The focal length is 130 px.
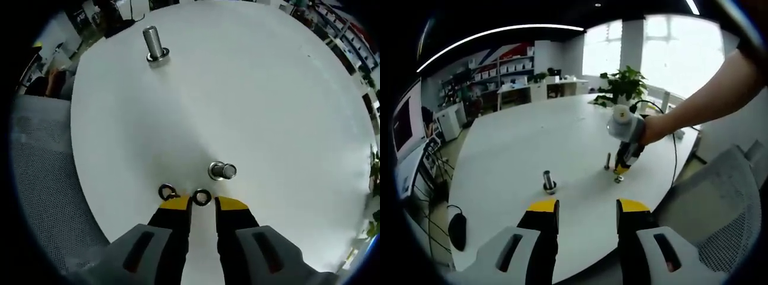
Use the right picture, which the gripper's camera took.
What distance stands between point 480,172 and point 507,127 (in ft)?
1.139

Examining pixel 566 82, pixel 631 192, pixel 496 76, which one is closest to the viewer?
pixel 631 192

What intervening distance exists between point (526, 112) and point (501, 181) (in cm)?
62.0

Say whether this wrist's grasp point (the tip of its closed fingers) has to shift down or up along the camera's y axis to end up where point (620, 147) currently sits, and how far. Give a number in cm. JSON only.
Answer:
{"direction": "up", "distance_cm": 4.4}

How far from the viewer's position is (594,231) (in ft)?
0.715

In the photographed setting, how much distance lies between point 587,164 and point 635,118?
0.216m

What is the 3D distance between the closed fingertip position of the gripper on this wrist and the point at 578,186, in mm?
207

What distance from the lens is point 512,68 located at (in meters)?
3.488

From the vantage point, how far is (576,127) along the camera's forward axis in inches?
24.36

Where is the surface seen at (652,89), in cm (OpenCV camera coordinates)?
(140.9, -118.4, 224.1)

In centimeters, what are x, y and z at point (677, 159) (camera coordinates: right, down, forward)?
(39.4, 6.1, 43.2)

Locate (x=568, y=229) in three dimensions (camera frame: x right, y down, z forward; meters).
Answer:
(-0.038, 0.177, 0.220)

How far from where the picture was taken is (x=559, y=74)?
10.853 feet

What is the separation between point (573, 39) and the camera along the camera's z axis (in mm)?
3580

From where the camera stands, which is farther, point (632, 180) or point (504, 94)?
point (504, 94)

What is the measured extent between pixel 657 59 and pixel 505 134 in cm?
292.6

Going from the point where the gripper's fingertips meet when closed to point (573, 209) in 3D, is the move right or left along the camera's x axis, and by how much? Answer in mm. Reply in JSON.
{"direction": "left", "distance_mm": 25}

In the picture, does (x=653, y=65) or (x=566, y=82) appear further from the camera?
(x=566, y=82)

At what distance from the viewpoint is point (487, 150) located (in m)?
0.421

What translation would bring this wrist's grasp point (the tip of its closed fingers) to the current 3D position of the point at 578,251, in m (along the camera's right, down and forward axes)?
(-0.013, 0.155, 0.055)

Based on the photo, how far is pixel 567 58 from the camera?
4224 mm

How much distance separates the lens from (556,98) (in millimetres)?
1155

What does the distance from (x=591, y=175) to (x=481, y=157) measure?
444mm

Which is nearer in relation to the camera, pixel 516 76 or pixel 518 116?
pixel 518 116

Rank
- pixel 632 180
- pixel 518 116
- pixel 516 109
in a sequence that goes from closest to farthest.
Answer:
1. pixel 632 180
2. pixel 518 116
3. pixel 516 109

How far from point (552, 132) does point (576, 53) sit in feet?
15.270

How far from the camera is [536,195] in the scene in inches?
11.26
